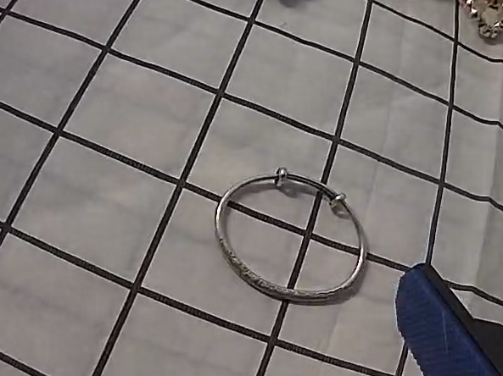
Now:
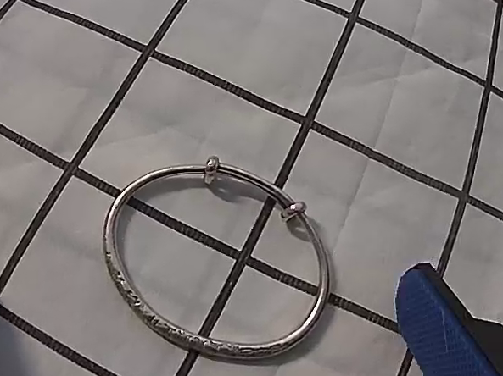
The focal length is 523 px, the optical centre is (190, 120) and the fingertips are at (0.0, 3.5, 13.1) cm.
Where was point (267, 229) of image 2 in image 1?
[320, 214]
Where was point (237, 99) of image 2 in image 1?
[287, 126]
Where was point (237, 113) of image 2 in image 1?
[288, 134]
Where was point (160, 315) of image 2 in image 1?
[262, 278]
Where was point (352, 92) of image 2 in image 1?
[362, 116]
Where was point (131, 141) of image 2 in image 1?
[220, 159]
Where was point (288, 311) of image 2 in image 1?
[342, 267]
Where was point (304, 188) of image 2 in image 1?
[340, 184]
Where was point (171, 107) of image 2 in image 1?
[243, 132]
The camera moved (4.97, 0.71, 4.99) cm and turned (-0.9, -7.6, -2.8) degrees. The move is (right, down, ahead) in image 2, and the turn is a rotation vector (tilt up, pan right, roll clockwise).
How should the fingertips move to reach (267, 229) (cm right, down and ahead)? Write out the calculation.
Match in image 1: (320, 214)
Lens distortion: small
With the camera's turn undone = (320, 214) rotated by (0.9, 7.6, 2.8) degrees = (391, 218)
Parallax in x = 391 - 267 = 124 px
Pixels from centre = 391 - 190 = 201 px
Depth = (focal length * move right - pixels from centre * move ahead) / parallax = (523 * 4.97 - 201 * 4.99) / 124 = (2599.31 - 1002.99) / 124 = 1596.32 / 124 = 12.9 cm
Right of the camera = (x - centre x) * depth / focal length = (267 - 190) * 12.9 / 523 = 1.9 cm
Down from the camera = (y - centre y) * depth / focal length = (229 - 120) * 12.9 / 523 = 2.7 cm
Offset = (right, down, depth) - fingertips = (1.9, 2.7, 12.9) - (0.0, 3.5, 13.1) = (1.9, -0.8, -0.2) cm
Would the fingertips close on that exact spot? yes
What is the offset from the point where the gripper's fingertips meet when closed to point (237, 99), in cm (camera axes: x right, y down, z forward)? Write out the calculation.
Match in image 1: (287, 126)
Lens distortion: small
With the camera's turn undone = (287, 126) rotated by (0.9, 7.6, 2.8) degrees = (361, 124)
Parallax in x = 361 - 237 = 124 px
Pixels from centre = 361 - 190 = 171 px
Depth = (focal length * move right - pixels from centre * move ahead) / parallax = (523 * 4.97 - 171 * 4.99) / 124 = (2599.31 - 853.29) / 124 = 1746.02 / 124 = 14.1 cm
Right of the camera = (x - centre x) * depth / focal length = (237 - 190) * 14.1 / 523 = 1.3 cm
Down from the camera = (y - centre y) * depth / focal length = (99 - 120) * 14.1 / 523 = -0.6 cm
Offset = (right, down, depth) - fingertips = (1.3, -0.6, 14.1) - (0.0, 3.5, 13.1) = (1.3, -4.1, 1.0) cm
Would the fingertips close on that exact spot? no
